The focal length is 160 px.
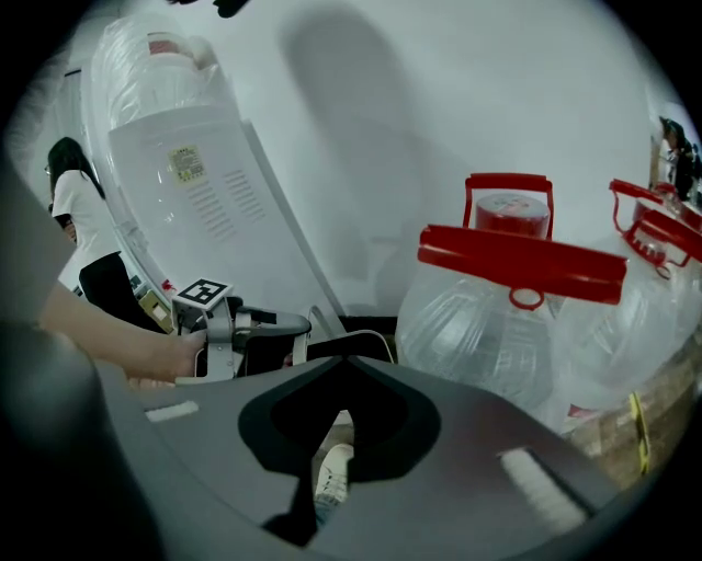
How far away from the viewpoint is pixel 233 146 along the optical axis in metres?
0.239

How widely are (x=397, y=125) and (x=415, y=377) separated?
1.118 feet

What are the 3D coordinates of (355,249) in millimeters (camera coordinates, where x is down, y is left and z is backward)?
(-71, -11, -407)

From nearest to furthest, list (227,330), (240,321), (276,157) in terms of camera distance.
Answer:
(227,330), (240,321), (276,157)

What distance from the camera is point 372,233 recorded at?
36.6 cm

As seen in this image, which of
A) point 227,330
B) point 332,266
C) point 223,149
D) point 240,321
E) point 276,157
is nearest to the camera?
point 227,330

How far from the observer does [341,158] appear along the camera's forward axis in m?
0.280

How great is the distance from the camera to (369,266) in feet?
1.402

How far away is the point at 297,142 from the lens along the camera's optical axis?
278 millimetres

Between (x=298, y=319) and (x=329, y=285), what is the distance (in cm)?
28.8

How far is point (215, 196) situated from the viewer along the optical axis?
0.230 meters

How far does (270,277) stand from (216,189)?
21.0 cm

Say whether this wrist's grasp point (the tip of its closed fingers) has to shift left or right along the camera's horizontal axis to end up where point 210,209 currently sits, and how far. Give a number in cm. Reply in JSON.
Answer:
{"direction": "left", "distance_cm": 23.8}

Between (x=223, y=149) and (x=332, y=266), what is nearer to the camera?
(x=223, y=149)

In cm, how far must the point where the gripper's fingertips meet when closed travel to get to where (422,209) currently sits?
30.2

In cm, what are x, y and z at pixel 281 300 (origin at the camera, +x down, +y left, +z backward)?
(5.5, 16.7, -37.7)

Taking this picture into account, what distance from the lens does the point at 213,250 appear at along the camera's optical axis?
0.239m

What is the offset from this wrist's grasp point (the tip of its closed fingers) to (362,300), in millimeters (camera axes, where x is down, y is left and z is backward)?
(20, -42, -414)

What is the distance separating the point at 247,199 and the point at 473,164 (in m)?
0.427

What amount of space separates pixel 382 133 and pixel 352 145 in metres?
0.058

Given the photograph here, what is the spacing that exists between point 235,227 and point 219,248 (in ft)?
0.165

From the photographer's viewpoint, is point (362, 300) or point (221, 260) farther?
point (362, 300)

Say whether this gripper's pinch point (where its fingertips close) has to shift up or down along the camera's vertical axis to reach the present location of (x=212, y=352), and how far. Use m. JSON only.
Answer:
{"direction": "down", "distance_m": 0.027}

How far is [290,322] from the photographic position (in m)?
0.228

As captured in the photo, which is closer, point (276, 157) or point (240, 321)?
point (240, 321)

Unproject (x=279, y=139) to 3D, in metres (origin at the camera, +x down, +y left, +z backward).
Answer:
(-0.298, 0.156, -0.280)

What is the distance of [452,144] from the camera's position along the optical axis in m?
0.205
